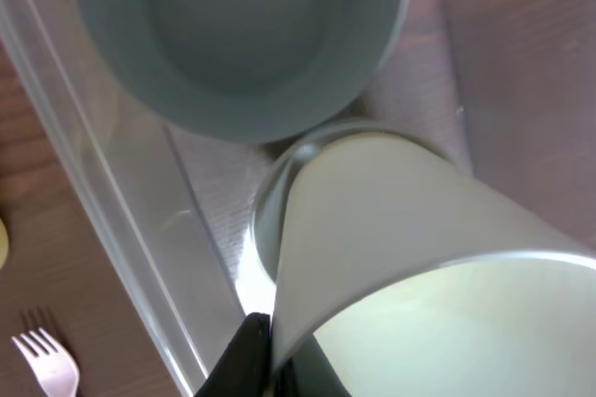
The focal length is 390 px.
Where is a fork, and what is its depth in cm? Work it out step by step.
Position in the image: (49, 360)
Edge pixels: (37, 378), (71, 356)
Span in the image = sqrt((71 - 37)^2 + (378 - 356)^2) = 40 px
Actual span ≈ 2.6 cm
Depth = focal length * actual span / span in the image = 390 * 2.6 / 40 = 25.4 cm
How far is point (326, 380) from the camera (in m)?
0.063
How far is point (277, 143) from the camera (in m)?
0.217
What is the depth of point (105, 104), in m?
0.203
